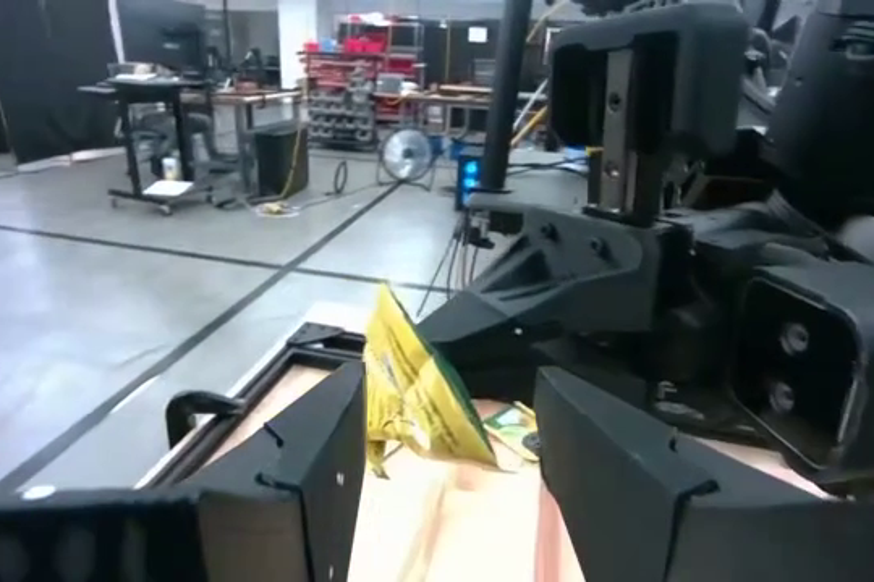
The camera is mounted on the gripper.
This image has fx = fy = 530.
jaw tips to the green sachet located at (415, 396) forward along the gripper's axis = 2.6cm
